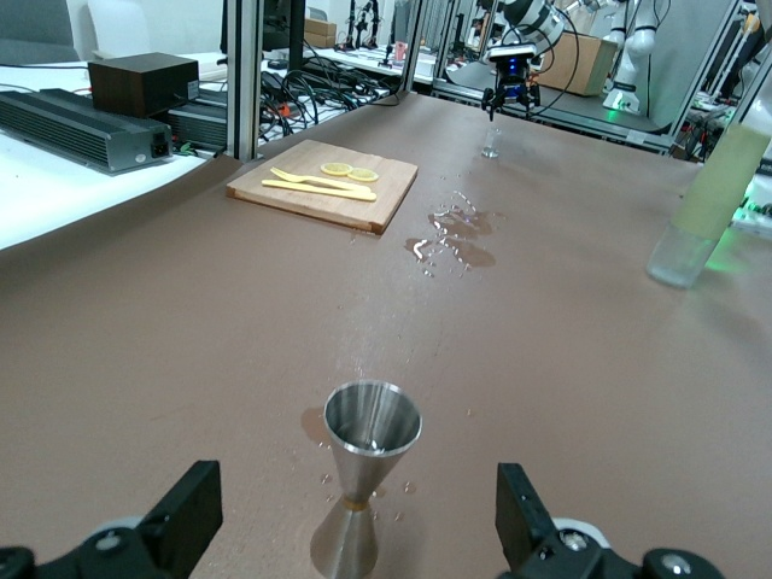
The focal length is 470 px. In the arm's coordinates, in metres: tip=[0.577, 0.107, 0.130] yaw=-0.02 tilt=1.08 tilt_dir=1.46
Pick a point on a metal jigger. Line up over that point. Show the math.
Metal jigger: pixel (370, 419)
Where the gripper would land: below the picture
Error right in the picture ≈ 0.009 m
Error up in the picture ≈ 0.066 m
Picture right, in the arm's axes = (cos(yaw), sin(yaw)) = (cos(-0.02), sin(-0.02)) = (1.000, -0.020)
Picture up, in the arm's axes = (-sin(yaw), cos(yaw)) = (0.020, 1.000)
Move = error right · picture right + error up · picture up = 0.009 · (1.000, -0.020) + 0.066 · (0.020, 1.000) = (0.010, 0.066) m
Target = tip + move = (0.577, 0.107) + (0.010, 0.066) = (0.587, 0.173) m
Length of the move = √(0.010² + 0.066²) = 0.067 m
Lined up to begin with (within 0.02 m)? 0.067 ≥ 0.02, so no
